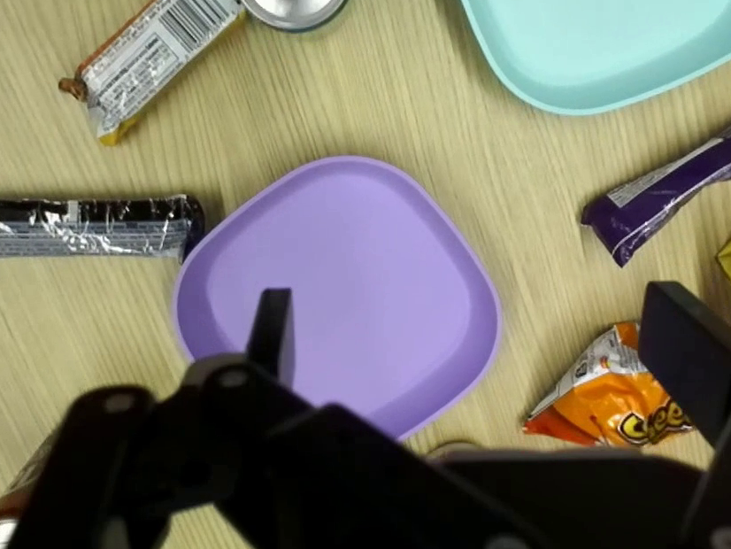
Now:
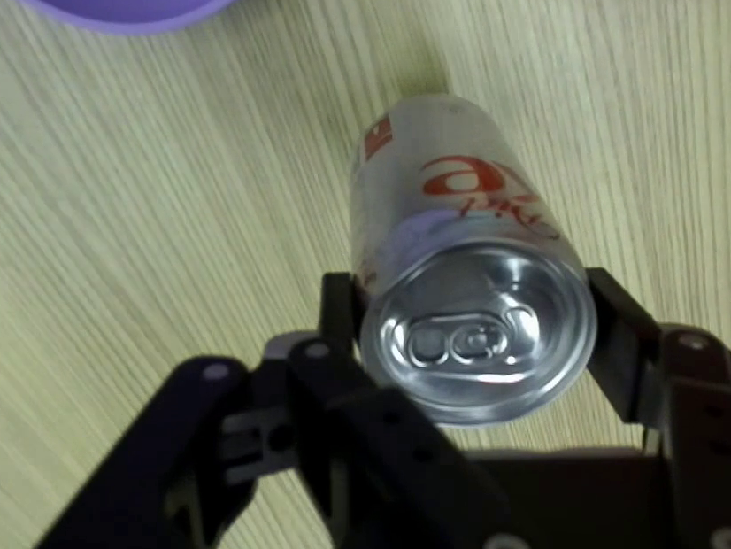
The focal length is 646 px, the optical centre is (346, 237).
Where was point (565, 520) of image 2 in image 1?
on the gripper
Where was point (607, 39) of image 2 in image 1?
hidden
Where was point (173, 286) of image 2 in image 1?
out of view
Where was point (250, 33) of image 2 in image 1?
hidden
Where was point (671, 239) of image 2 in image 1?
out of view
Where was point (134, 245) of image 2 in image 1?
out of view
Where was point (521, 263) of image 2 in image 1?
out of view
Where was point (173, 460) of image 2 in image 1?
on the gripper
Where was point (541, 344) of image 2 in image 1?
out of view
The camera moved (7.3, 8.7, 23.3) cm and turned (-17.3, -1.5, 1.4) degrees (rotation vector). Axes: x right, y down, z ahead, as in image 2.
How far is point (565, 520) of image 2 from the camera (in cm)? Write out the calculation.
In image 1: it moves with the camera, so can't triangulate
Depth ≈ 8.1 cm
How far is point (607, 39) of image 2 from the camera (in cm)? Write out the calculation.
In image 1: hidden, so can't triangulate
Depth ≈ 25.0 cm
